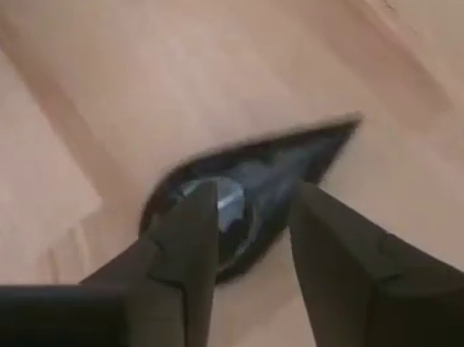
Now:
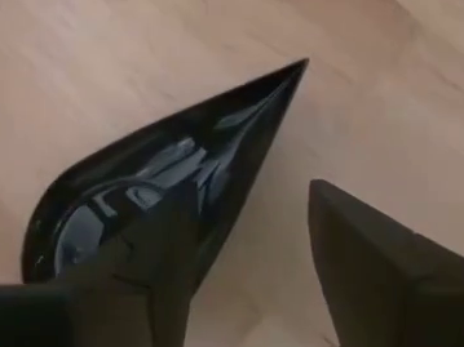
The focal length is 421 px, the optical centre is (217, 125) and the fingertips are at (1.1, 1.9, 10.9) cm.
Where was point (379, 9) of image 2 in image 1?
[421, 85]
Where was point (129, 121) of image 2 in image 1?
[223, 131]
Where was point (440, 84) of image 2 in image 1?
[459, 147]
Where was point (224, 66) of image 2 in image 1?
[301, 105]
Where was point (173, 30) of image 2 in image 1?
[267, 73]
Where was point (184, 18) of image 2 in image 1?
[274, 66]
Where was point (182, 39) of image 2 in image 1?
[273, 81]
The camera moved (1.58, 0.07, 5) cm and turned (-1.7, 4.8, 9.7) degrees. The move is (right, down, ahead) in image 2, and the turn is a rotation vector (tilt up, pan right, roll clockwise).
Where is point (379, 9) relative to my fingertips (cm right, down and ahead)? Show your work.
Match in image 1: (421, 85)
Lens distortion: small
With the camera's turn undone = (421, 85) rotated by (1.7, -4.8, -9.7) degrees = (370, 44)
Parallax in y = 44 - 9 = 35 px
Pixels from centre = 44 - 125 = -81 px
Depth = (focal length · move down - pixels from centre · move ahead) / parallax = (421 · 0.07 - (-81) · 5) / 35 = (29.47 - (-405)) / 35 = 434.47 / 35 = 12.4 cm
Right of the camera = (x - centre x) · depth / focal length = (379 - 217) · 12.4 / 421 = 4.8 cm
Down from the camera = (y - centre y) · depth / focal length = (9 - 125) · 12.4 / 421 = -3.4 cm
Offset = (right, down, depth) - fingertips = (4.8, -3.4, 12.4) - (1.1, 1.9, 10.9) = (3.7, -5.3, 1.5) cm
If I closed now, would that point be between the fingertips? no
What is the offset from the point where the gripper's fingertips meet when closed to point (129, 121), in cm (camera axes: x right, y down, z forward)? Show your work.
Match in image 1: (223, 131)
Lens distortion: small
With the camera's turn undone = (223, 131) rotated by (1.7, -4.8, -9.7) degrees = (188, 120)
Parallax in x = 188 - 129 = 59 px
Pixels from centre = 188 - 217 = -29 px
Depth = (focal length · move right - pixels from centre · move ahead) / parallax = (421 · 1.58 - (-29) · 5) / 59 = (665.18 - (-145)) / 59 = 810.18 / 59 = 13.7 cm
Right of the camera = (x - centre x) · depth / focal length = (129 - 217) · 13.7 / 421 = -2.9 cm
Down from the camera = (y - centre y) · depth / focal length = (121 - 125) · 13.7 / 421 = -0.1 cm
Offset = (right, down, depth) - fingertips = (-2.9, -0.1, 13.7) - (1.1, 1.9, 10.9) = (-4.0, -2.0, 2.8) cm
If I closed now, would that point be between the fingertips? no
